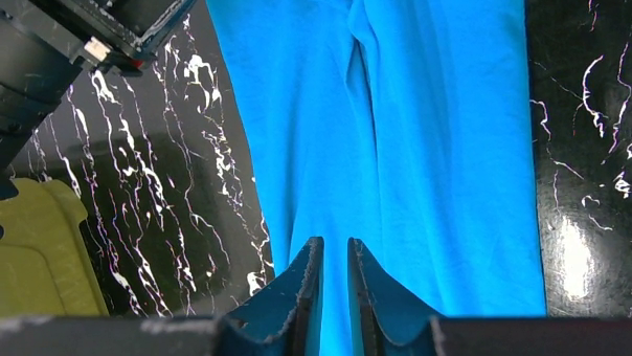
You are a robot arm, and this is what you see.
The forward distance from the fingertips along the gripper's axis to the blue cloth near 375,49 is 5 inches.
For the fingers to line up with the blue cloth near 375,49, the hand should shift 1 inch right.
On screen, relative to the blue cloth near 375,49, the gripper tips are lower.
